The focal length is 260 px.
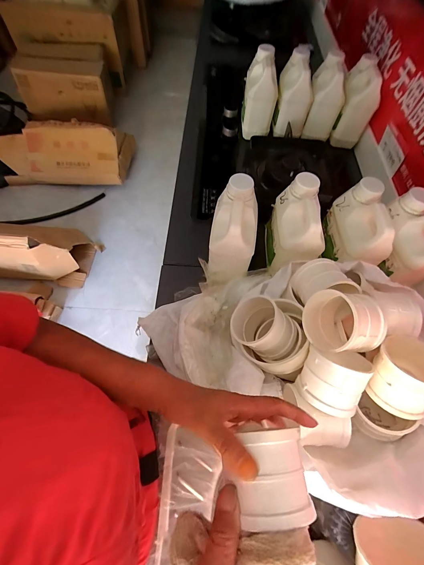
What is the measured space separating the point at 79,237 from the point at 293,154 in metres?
1.311

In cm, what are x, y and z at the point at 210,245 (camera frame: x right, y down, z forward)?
(-0.2, -6.4, 45.3)

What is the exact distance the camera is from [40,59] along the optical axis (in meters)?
1.684

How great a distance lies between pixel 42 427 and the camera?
0.616 ft

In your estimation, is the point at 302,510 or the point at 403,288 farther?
the point at 403,288

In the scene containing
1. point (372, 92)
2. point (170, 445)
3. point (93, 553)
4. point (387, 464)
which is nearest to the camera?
point (93, 553)

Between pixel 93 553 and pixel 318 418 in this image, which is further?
pixel 318 418

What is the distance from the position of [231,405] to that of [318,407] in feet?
0.483

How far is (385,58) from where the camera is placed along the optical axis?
62.4 centimetres

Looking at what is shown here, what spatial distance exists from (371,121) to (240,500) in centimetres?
82.6

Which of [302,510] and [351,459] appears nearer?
[302,510]

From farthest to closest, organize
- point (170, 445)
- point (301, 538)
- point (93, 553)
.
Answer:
point (170, 445)
point (301, 538)
point (93, 553)

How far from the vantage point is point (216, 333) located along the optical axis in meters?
0.455

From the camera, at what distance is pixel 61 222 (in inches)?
64.64

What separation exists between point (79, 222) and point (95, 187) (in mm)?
327

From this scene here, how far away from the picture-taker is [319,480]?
0.311 metres

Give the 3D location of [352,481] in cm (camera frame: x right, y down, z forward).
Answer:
(17.9, 25.3, 33.3)

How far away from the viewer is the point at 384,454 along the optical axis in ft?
1.161

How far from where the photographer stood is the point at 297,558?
188mm

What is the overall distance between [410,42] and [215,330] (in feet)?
2.380

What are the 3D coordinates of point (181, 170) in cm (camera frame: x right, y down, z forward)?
(-7.7, -28.3, 66.1)

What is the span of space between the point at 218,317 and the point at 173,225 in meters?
0.272

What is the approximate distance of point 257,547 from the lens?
195mm
